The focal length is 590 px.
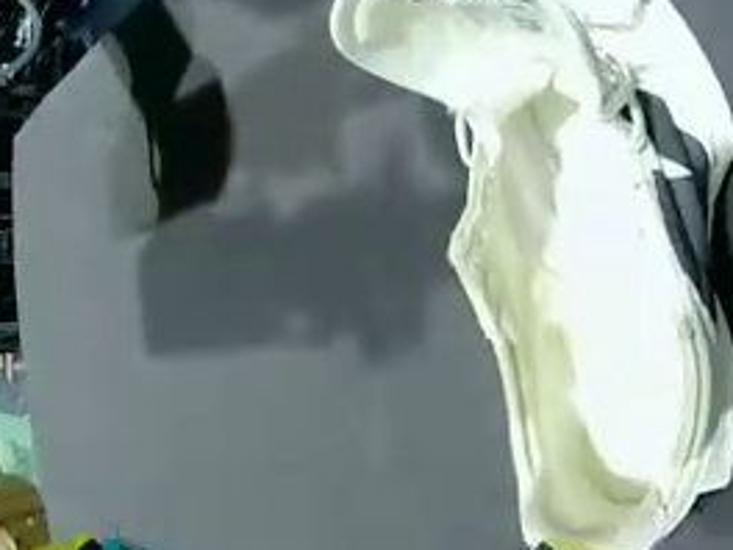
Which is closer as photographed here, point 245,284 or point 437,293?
point 437,293

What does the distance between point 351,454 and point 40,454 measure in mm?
645

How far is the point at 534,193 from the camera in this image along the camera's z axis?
21.2 cm

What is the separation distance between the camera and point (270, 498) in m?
0.425

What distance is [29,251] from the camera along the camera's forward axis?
30.22 inches

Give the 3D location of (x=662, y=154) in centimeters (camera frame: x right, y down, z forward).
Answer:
(10.9, -4.7, 19.5)

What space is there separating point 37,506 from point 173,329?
2964 mm

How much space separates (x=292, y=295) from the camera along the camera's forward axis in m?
0.407

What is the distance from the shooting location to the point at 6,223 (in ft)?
7.235

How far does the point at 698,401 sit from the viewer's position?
0.172 m

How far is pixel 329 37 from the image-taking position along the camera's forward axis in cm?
38.6

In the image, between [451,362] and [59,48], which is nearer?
[451,362]

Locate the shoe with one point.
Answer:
(587, 287)

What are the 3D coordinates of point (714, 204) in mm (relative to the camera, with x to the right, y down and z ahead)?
(156, -35, 230)

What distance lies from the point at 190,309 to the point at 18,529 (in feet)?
8.968

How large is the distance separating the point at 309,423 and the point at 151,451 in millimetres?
236

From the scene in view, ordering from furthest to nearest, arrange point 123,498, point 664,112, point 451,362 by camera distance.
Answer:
point 123,498 > point 451,362 > point 664,112

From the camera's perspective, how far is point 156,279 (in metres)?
0.524
